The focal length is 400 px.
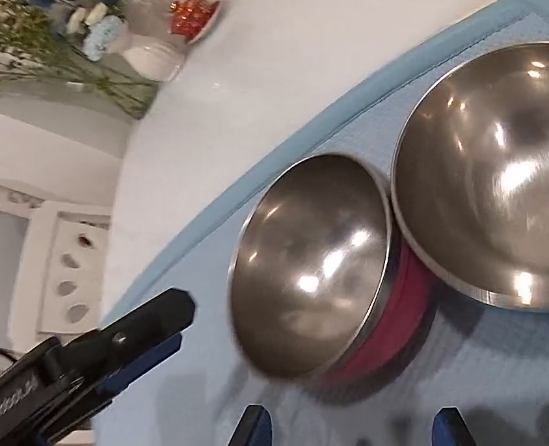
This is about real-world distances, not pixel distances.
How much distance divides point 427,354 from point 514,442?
0.066 m

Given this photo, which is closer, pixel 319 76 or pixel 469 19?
pixel 469 19

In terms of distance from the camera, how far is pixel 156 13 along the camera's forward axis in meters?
0.796

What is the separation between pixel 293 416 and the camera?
244mm

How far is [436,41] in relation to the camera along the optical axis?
0.261 meters

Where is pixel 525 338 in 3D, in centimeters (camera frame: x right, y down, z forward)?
(11.5, 4.9, 15.2)

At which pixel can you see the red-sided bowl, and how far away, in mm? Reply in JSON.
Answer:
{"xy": [309, 269], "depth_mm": 240}

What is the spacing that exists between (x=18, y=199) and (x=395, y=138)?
100.7cm

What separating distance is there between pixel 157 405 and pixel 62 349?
31.2 cm

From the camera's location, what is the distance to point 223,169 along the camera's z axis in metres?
0.454

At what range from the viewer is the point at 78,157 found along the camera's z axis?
2.847 ft

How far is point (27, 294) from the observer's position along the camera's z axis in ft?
2.276

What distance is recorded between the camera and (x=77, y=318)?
723mm

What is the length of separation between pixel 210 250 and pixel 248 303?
163mm

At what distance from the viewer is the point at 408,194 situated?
0.160 m

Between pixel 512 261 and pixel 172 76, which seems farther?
pixel 172 76

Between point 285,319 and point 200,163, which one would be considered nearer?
point 285,319

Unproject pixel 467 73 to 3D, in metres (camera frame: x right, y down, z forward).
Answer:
(0.081, -0.072, 0.157)

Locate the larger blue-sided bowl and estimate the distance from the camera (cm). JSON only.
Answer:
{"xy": [537, 172], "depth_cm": 14.9}
